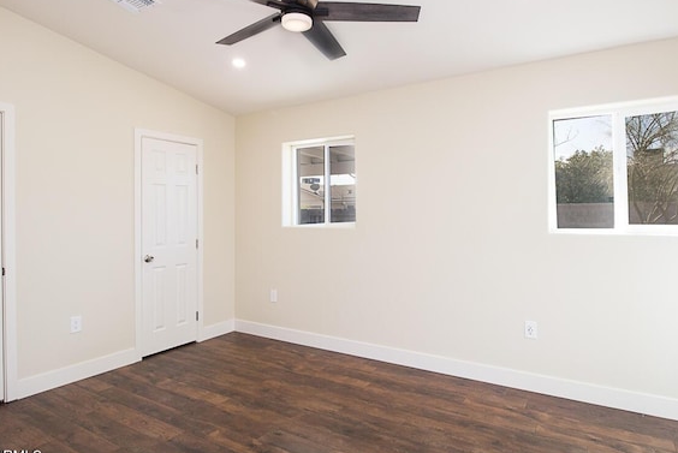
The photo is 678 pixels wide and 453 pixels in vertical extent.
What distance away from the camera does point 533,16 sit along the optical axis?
99.4 inches

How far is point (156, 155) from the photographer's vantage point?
3.99 metres

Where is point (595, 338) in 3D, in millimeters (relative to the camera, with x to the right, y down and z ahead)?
(1822, 793, 2903)

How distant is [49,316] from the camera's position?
3.21 m

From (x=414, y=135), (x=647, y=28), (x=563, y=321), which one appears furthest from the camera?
(x=414, y=135)

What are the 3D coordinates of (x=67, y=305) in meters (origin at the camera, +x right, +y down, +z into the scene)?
(-2.21, 0.65, 3.33)

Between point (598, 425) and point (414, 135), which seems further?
point (414, 135)

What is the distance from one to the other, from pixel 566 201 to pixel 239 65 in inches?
114

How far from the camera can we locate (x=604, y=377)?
2.88m

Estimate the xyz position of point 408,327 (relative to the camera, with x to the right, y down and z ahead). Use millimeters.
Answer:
(620, 906, 3670)

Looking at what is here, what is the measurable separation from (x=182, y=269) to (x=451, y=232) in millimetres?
2731

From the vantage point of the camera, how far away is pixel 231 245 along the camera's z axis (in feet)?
15.8

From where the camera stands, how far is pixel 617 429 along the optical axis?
2559mm

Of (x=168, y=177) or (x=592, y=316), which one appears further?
(x=168, y=177)

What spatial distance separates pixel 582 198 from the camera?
3072 mm

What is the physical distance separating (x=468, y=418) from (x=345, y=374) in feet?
3.68

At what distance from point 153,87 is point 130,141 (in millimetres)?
603

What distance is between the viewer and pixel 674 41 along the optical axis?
263cm

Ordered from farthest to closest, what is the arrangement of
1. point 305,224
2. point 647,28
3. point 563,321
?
1. point 305,224
2. point 563,321
3. point 647,28

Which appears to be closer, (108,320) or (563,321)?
(563,321)

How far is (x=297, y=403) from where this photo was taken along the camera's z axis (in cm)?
294

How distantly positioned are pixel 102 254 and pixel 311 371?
2096 millimetres

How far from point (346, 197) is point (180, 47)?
1990 millimetres
